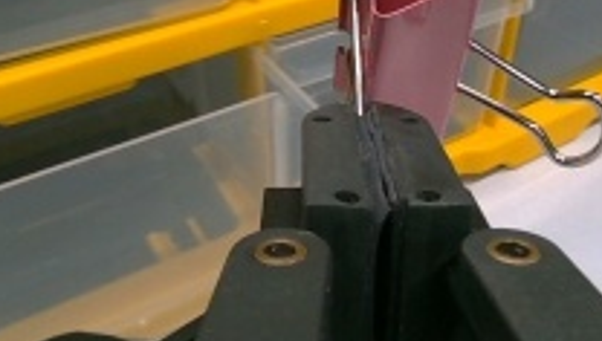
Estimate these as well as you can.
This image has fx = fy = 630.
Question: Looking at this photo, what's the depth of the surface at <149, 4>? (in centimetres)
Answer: 17.8 centimetres

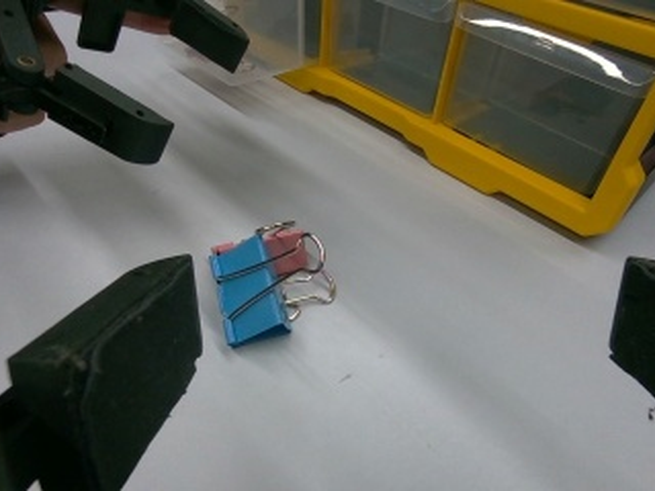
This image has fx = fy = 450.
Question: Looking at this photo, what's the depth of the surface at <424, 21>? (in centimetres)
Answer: 28.8 centimetres

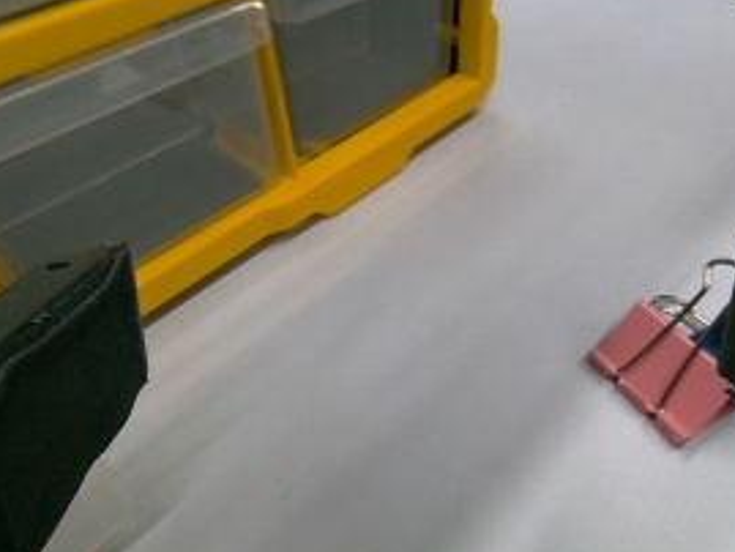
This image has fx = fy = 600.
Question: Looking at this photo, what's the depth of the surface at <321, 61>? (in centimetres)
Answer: 25.0 centimetres

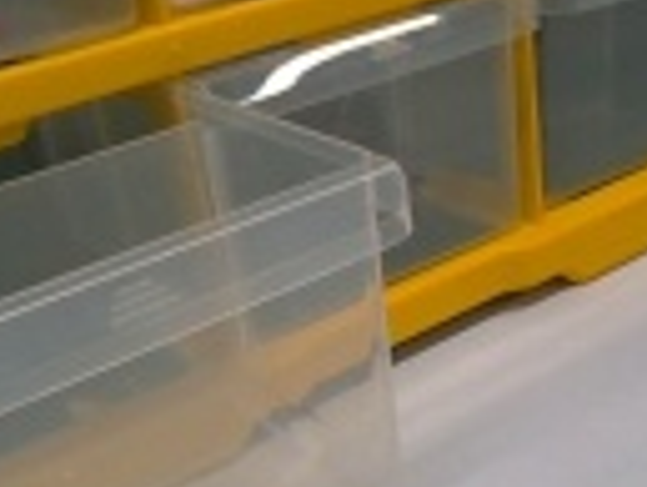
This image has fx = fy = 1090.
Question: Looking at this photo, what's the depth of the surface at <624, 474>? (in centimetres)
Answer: 27.7 centimetres

